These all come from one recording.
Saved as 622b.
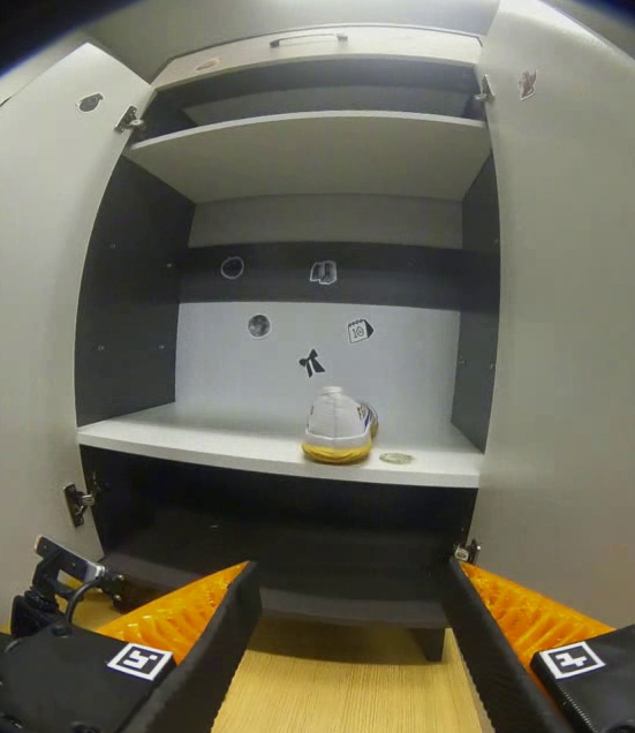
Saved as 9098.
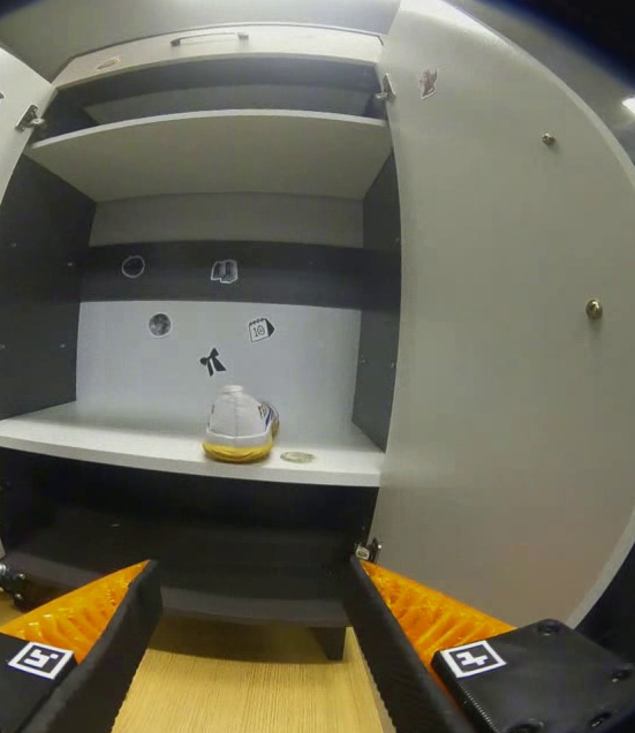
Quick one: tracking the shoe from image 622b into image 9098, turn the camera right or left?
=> Left.
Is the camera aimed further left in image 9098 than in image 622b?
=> No.
